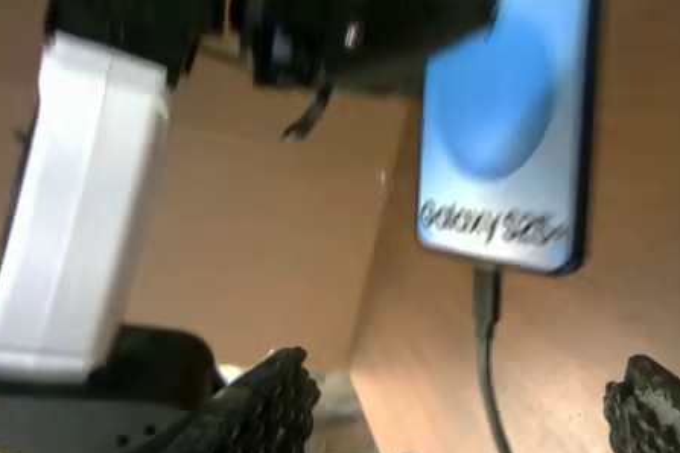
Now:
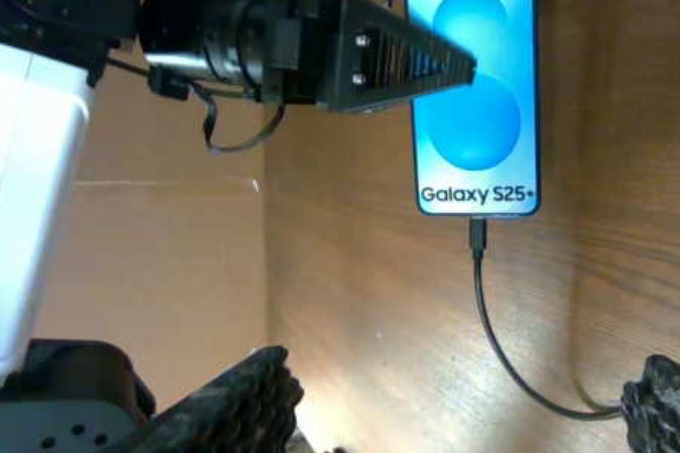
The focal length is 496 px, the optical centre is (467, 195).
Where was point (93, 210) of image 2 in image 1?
[242, 169]
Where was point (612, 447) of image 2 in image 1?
out of view
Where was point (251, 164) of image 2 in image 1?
[386, 154]
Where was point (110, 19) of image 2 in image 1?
moved
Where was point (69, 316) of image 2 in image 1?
[199, 258]
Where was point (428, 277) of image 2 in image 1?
[560, 328]
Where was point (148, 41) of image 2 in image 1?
moved
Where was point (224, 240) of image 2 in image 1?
[342, 224]
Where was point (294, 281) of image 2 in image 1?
[399, 281]
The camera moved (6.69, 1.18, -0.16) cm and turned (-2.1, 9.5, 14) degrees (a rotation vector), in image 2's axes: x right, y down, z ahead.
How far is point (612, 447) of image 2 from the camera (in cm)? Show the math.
Same point in image 1: out of view, so can't triangulate
Depth by eye ≈ 28.0 cm
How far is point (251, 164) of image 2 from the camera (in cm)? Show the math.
Same point in image 1: (386, 154)
Lens distortion: small
Without the rotation = (386, 154) rotated by (2.1, -9.5, -14) degrees = (289, 166)
Parallax in x = 289 - 251 = 38 px
Pixels from centre = 289 - 467 = -178 px
Depth = (focal length · move right - pixels from centre · move ahead) / parallax = (496 · 6.69 - (-178) · (-0.16)) / 38 = (3318.24 - 28.48) / 38 = 3289.76 / 38 = 86.6 cm
